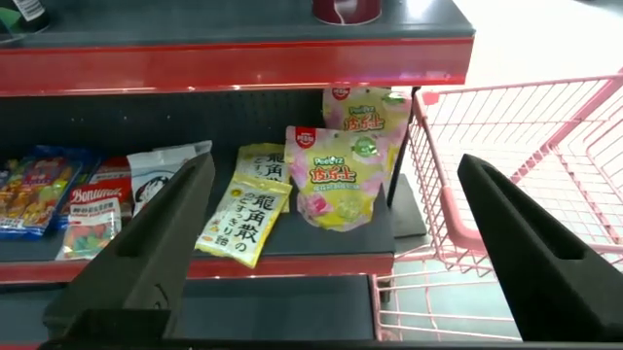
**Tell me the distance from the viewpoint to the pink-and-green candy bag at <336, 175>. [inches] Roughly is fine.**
The distance from the camera to the pink-and-green candy bag at <336, 175> is 22 inches.

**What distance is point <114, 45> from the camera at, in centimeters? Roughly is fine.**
Point <114, 45> is at a depth of 28 centimeters.

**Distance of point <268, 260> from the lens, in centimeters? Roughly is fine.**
In camera coordinates, point <268, 260> has a depth of 60 centimeters.

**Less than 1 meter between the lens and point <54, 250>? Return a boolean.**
True

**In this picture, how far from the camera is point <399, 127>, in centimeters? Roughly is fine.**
The range from the camera to point <399, 127> is 63 centimeters.

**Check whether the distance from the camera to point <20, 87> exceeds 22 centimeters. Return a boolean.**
True

